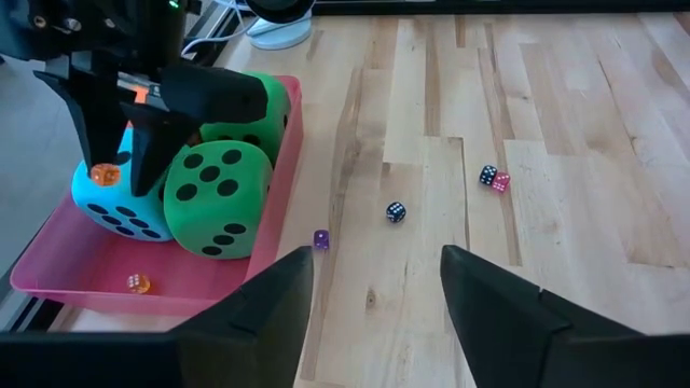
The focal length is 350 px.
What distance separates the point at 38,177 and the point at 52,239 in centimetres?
183.5

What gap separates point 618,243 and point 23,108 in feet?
9.03

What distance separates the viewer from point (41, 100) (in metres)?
2.02

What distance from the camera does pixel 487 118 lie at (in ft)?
1.34

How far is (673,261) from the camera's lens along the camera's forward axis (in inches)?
11.43

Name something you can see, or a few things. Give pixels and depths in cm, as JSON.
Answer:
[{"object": "wooden table", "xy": [561, 108], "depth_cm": 40.8}, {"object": "black die", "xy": [487, 174], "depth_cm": 34.7}, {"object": "dark blue die", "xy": [396, 211], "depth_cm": 32.8}, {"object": "small purple die", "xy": [321, 239], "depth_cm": 31.8}, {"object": "bright green die", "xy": [216, 199], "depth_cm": 26.8}]

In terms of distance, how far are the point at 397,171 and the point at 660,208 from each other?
246 mm

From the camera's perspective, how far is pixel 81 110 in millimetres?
241

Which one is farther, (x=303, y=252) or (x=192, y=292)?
(x=192, y=292)

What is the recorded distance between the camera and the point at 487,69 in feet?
1.52

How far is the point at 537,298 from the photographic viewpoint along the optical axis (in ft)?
0.23

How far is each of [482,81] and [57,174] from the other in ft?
6.49

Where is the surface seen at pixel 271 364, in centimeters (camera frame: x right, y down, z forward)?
(-1.4, 3.2, 6.5)

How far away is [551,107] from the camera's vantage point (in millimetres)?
411

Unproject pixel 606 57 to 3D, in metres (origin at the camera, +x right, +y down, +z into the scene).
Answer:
(0.342, -0.185, 0.456)

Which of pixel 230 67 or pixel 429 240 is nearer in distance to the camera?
pixel 429 240

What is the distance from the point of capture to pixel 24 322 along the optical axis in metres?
0.29
